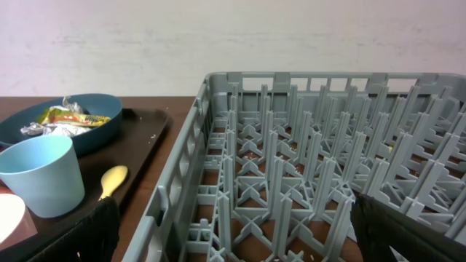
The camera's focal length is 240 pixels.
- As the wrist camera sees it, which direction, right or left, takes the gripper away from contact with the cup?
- Right.
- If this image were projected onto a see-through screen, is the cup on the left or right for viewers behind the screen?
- Right.
